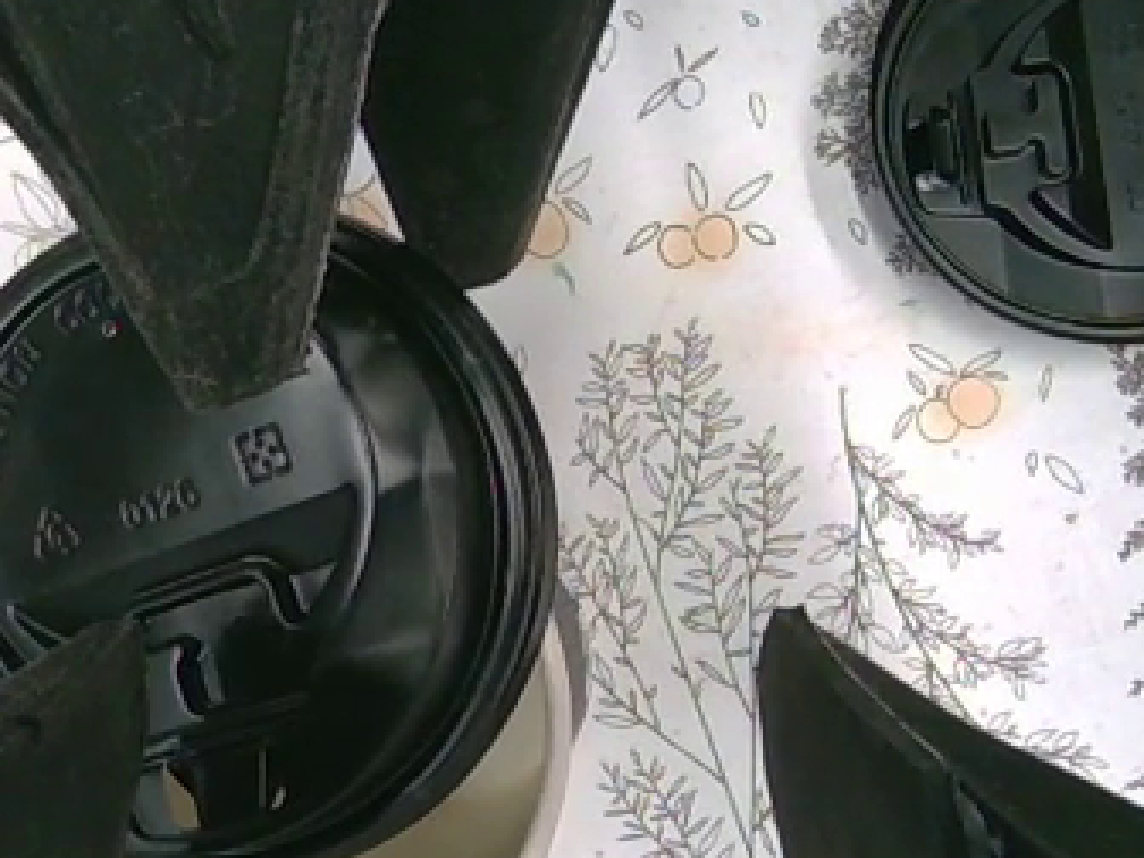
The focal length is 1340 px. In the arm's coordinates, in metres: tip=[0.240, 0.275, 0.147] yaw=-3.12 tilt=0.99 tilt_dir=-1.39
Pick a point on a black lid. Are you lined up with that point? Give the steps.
Black lid: pixel (321, 549)
Where the gripper would land, going straight down: (475, 651)
Error right in the picture ≈ -0.017 m
Error up in the picture ≈ 0.011 m
Picture right, in the arm's axes = (cos(yaw), sin(yaw)) = (cos(-3.12), sin(-3.12)) = (-1.000, -0.022)
Picture up, in the arm's axes = (-sin(yaw), cos(yaw)) = (0.022, -1.000)
Move = error right * picture right + error up * picture up = -0.017 * (-1.000, -0.022) + 0.011 * (0.022, -1.000) = (0.017, -0.011) m
New position = tip + move = (0.240, 0.275) + (0.017, -0.011) = (0.257, 0.264) m
Distance to move = sqrt(0.017^2 + (-0.011)^2) = 0.02025 m
Lined up (within 0.02 m)? 0.02025 >= 0.02, so no
